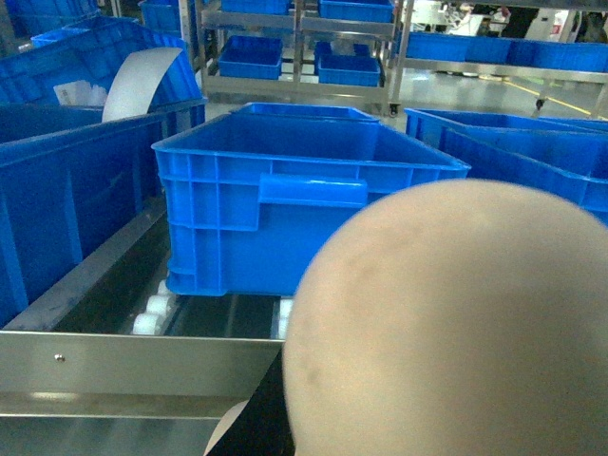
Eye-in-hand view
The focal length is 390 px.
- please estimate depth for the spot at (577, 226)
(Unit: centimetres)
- 7.5 centimeters.
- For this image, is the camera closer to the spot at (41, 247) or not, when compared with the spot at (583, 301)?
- No.
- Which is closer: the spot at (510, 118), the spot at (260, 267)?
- The spot at (260, 267).
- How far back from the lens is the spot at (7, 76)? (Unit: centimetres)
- 72.1 centimeters.
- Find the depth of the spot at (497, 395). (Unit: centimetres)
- 5.9 centimeters.
